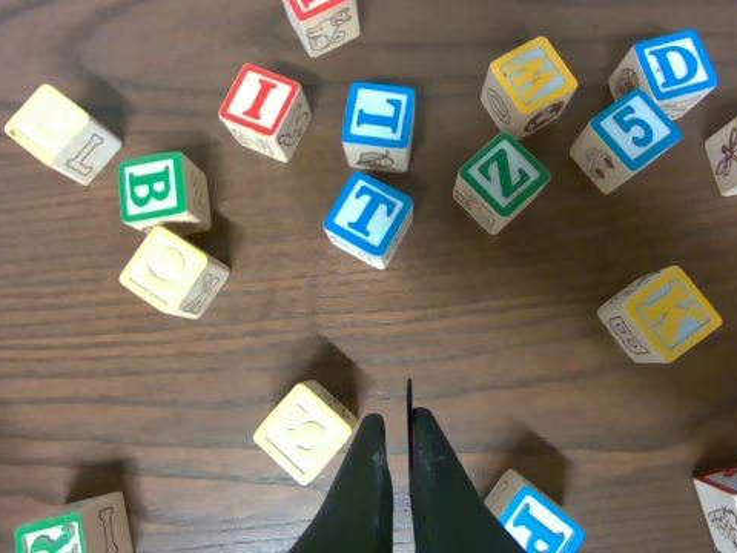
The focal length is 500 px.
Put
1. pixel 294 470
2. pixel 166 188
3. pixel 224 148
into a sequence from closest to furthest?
pixel 294 470 → pixel 166 188 → pixel 224 148

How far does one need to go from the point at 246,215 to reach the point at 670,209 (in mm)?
209

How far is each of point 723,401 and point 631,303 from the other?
0.241ft

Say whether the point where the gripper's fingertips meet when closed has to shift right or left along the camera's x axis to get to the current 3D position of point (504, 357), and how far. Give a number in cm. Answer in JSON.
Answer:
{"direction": "right", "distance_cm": 6.1}

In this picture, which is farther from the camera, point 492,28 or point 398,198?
point 492,28

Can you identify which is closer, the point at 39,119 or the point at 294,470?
the point at 294,470

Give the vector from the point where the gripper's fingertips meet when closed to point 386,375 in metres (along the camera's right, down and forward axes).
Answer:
(0.005, 0.012, 0.139)

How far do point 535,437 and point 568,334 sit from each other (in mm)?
50

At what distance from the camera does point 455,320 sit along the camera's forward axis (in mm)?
236

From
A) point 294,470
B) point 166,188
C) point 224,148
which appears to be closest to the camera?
point 294,470

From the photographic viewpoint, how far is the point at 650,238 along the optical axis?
23.6 centimetres

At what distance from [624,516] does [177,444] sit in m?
0.205

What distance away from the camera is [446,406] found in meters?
0.229

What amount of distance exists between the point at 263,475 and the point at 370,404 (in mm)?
59

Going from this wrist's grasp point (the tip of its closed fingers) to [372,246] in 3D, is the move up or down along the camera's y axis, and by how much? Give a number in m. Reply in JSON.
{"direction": "up", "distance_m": 0.047}

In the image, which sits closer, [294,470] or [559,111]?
[294,470]

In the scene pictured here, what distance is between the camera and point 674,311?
0.653 feet

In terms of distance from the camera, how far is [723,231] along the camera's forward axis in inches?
9.20

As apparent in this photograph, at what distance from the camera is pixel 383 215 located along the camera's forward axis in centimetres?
21.5

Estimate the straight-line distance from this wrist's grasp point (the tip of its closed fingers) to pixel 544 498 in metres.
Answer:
0.128

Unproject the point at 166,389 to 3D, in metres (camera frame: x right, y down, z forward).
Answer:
(-0.096, 0.054, 0.240)

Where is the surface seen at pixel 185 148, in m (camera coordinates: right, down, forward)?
(-0.095, -0.066, 0.260)

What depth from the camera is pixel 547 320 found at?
233 millimetres

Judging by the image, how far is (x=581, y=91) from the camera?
251 mm

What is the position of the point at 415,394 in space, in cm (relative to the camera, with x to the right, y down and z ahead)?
(2.2, 5.4, 23.1)

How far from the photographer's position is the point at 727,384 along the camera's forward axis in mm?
222

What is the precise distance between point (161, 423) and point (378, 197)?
0.146m
